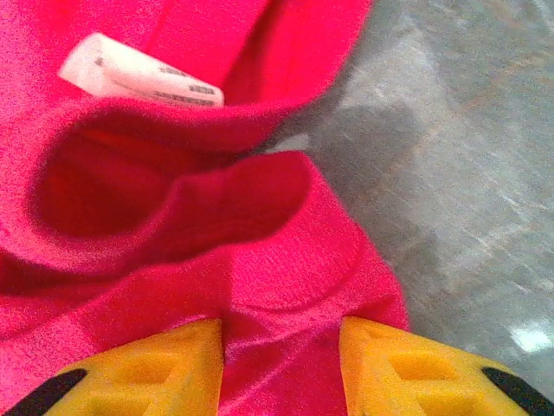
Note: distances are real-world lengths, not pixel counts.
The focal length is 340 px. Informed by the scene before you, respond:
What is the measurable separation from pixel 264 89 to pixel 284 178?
2.6 centimetres

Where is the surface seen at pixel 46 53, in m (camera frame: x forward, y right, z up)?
(0.093, -0.065, 0.042)

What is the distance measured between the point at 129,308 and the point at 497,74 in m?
0.104

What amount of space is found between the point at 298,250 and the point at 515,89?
6.5 cm

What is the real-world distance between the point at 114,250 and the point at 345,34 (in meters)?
0.080

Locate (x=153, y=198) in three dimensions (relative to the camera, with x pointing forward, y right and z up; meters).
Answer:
(0.096, -0.036, 0.002)

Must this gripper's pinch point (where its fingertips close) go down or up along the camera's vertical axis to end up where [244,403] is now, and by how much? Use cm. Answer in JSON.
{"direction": "down", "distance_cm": 2.4}

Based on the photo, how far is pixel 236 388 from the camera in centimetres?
9.6

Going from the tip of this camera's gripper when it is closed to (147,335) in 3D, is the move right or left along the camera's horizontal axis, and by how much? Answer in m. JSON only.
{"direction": "left", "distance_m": 0.032}

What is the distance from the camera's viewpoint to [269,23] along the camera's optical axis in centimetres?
9.0

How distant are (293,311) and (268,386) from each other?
36mm

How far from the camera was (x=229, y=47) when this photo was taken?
90 mm

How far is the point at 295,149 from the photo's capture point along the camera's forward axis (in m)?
0.094

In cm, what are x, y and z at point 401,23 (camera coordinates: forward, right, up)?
(8.3, 3.0, 4.5)

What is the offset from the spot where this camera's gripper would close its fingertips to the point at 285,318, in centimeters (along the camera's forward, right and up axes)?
(-1.3, 0.1, 0.8)

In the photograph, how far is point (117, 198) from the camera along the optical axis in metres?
0.095

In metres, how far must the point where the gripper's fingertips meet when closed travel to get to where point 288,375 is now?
0.015

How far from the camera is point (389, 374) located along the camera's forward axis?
62mm

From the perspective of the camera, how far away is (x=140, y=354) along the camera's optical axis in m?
0.070

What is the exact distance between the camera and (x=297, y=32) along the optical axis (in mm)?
89

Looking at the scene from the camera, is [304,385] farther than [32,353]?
Yes

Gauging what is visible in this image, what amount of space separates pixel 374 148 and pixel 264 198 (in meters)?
0.032

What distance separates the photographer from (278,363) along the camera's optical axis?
0.095 m
